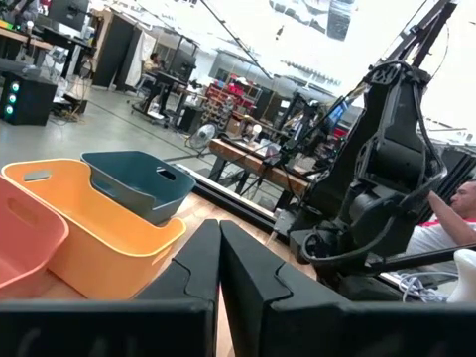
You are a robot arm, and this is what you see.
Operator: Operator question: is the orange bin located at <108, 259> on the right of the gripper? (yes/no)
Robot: no
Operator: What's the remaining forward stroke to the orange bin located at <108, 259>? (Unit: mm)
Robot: ~164 millimeters
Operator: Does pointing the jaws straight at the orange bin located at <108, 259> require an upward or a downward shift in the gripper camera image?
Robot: down
